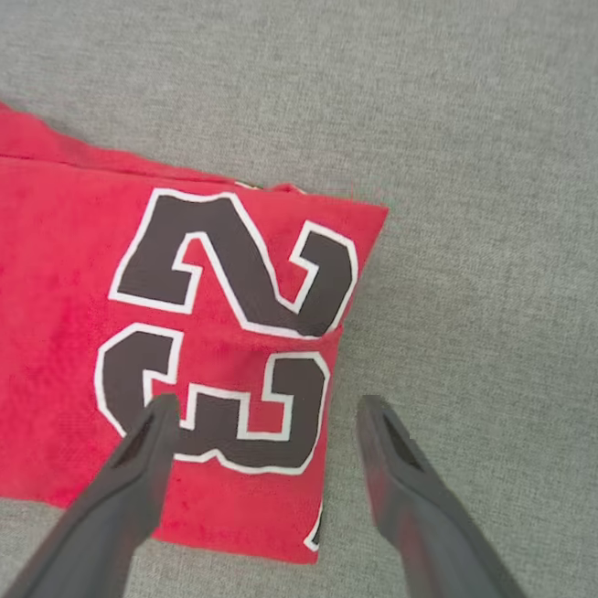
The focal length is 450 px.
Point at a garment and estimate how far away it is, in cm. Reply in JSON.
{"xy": [54, 289], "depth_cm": 15.7}
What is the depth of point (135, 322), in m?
0.14
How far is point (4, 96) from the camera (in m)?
0.21
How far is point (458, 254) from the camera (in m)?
0.17
